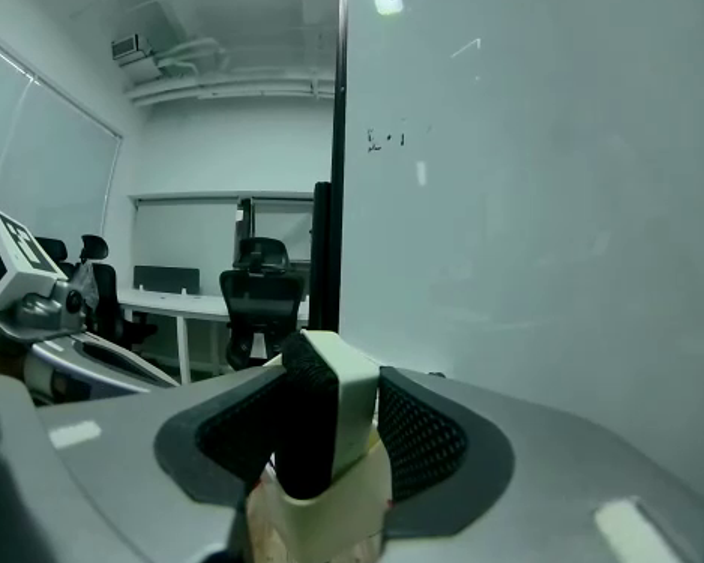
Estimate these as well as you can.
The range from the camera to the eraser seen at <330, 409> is 3.2 inches.
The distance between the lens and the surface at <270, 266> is 49.0 inches.
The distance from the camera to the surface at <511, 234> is 4.1 inches.
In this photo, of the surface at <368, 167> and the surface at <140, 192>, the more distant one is the surface at <140, 192>.
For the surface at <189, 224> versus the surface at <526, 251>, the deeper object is the surface at <189, 224>.
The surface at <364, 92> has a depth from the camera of 7.4 inches.
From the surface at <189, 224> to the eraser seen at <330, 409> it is 99.4 inches.
